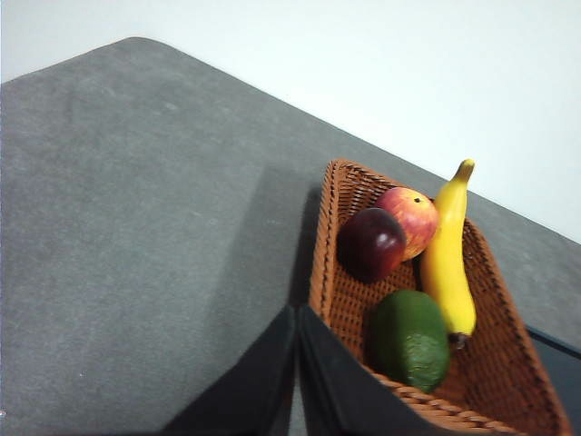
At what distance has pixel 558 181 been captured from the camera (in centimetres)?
76.4

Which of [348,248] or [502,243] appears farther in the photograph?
[502,243]

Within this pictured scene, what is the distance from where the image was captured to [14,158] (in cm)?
34.2

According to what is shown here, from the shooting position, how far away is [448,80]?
683 millimetres

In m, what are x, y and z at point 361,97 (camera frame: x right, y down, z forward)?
(0.111, -0.208, 0.710)

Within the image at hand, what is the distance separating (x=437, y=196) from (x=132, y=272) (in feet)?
1.068

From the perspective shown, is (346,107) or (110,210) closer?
(110,210)

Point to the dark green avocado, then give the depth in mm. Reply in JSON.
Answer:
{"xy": [408, 339], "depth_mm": 288}

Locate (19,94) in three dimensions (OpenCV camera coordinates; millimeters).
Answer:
(-277, -123, 411)

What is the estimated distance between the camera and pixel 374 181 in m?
0.478

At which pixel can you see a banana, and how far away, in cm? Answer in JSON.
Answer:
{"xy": [447, 263], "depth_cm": 40.9}

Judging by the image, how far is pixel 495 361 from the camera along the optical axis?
344 millimetres

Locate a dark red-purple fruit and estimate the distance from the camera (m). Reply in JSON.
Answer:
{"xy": [371, 243], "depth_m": 0.366}

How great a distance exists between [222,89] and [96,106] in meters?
0.235

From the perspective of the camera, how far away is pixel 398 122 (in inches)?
28.67

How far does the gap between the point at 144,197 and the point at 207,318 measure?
0.137 metres

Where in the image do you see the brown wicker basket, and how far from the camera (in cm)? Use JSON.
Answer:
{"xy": [508, 382], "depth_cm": 32.4}

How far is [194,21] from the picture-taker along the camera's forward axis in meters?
0.667

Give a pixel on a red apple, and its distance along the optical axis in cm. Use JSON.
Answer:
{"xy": [410, 219], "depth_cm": 40.8}

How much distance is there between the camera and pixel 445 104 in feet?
2.313

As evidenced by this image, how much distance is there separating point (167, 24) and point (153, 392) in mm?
611

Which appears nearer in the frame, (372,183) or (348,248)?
(348,248)
